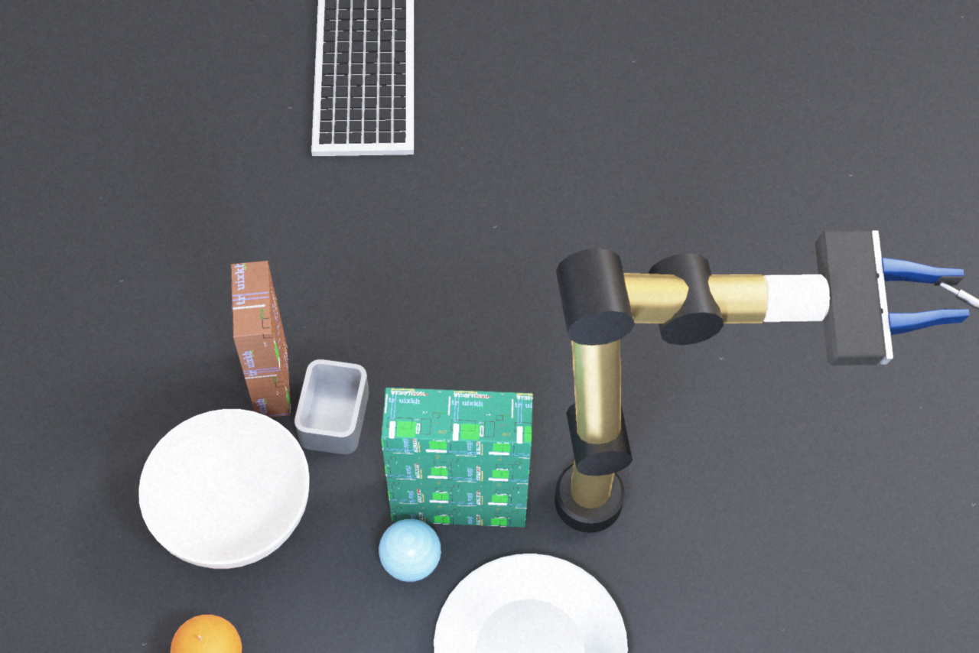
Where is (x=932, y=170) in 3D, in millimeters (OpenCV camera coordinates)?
(568, -200, 1890)

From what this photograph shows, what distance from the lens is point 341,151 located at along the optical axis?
188.5 cm

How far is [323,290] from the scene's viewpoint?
1792 mm

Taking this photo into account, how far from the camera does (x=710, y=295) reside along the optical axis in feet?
4.32

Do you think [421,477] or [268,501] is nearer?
[421,477]

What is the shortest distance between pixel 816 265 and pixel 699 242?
146mm

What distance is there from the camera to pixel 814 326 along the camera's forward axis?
1.77m

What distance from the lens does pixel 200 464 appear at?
1655 millimetres

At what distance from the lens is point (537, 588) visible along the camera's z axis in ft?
5.23

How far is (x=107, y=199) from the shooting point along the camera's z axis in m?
1.86

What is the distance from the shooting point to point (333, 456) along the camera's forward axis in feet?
5.51

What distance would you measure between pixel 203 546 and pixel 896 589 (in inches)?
29.86

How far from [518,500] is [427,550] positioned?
0.360ft

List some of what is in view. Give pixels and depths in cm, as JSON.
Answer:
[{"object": "tray", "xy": [332, 407], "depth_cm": 170.8}, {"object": "plug", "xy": [963, 296], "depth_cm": 134.8}]

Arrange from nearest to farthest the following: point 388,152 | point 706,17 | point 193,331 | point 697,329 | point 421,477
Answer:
point 697,329 → point 421,477 → point 193,331 → point 388,152 → point 706,17

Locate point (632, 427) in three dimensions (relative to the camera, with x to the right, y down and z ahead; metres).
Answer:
(0.165, 0.117, 1.701)

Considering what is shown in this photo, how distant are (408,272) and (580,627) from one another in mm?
492

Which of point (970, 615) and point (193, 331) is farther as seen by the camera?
point (193, 331)
